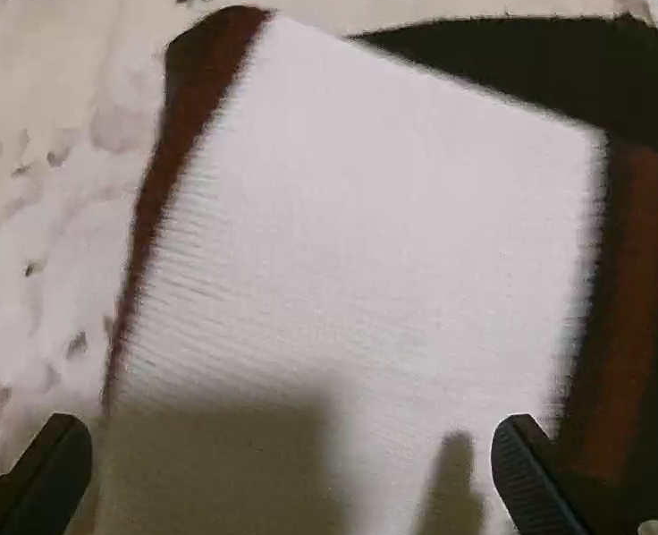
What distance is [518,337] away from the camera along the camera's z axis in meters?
0.16

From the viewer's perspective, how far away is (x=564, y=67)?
0.22 m

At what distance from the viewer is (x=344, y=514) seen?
0.467 feet

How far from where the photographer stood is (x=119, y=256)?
213 millimetres

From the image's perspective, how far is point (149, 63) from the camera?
10.08 inches

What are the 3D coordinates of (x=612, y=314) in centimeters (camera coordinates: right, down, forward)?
(9.4, 1.5, 16.4)

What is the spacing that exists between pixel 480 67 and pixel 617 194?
0.08 metres

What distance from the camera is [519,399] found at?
0.15 m

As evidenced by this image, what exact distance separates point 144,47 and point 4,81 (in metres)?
0.09

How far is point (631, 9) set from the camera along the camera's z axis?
26.4 cm

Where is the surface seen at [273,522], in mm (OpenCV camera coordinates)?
(-15, 71, 141)

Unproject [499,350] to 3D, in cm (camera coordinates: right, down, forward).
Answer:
(5.2, 2.5, 15.9)

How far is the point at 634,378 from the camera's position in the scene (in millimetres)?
156

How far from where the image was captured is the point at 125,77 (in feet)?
0.83
